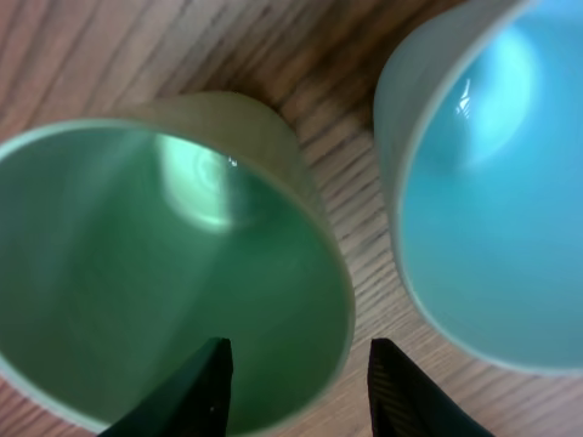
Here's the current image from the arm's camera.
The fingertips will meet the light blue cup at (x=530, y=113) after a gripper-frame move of 8.1 cm right, 4.8 cm up and 6.5 cm forward.
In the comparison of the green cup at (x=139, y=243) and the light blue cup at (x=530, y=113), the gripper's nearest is the green cup.
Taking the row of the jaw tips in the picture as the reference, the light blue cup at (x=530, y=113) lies above it.
